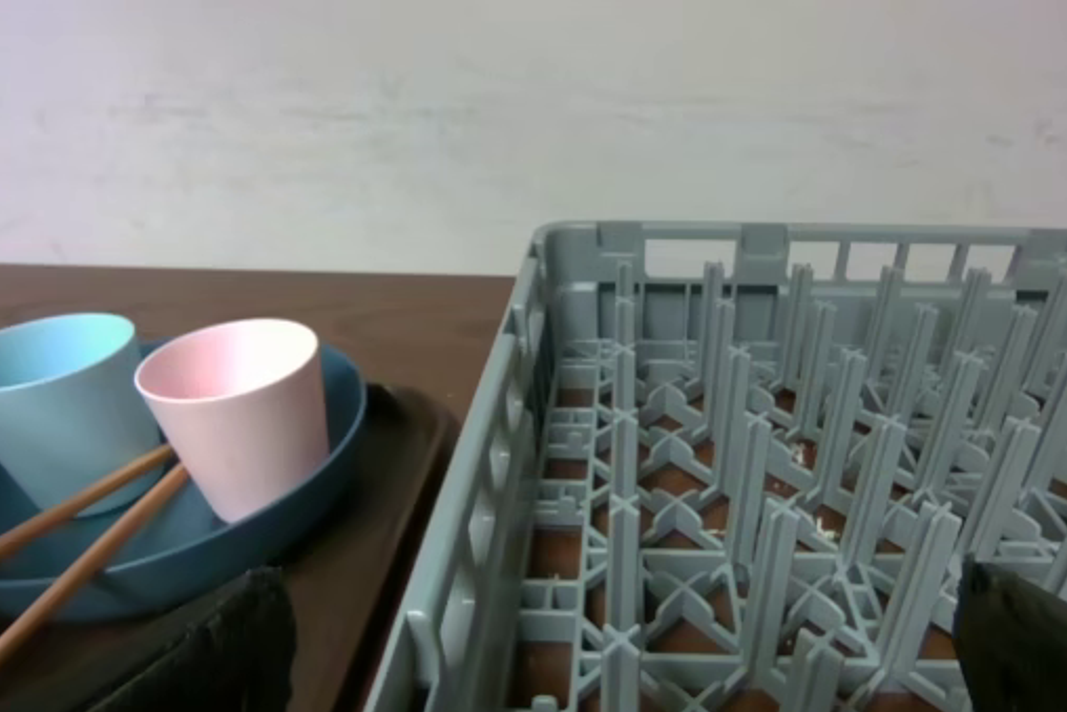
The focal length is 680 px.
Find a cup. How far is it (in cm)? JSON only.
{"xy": [263, 423], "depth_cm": 29.4}
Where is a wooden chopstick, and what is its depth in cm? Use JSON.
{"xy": [95, 557], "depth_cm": 25.4}
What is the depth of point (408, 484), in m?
0.368
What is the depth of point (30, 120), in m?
0.575
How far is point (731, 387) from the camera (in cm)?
33.4
